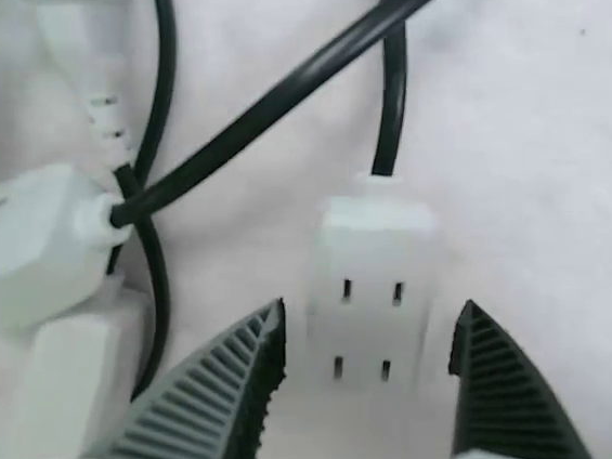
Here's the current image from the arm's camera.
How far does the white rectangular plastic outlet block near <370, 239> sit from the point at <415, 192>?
33 mm
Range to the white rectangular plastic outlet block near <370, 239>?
98 mm
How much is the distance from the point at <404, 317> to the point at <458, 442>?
31 mm
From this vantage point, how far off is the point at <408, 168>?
123 mm
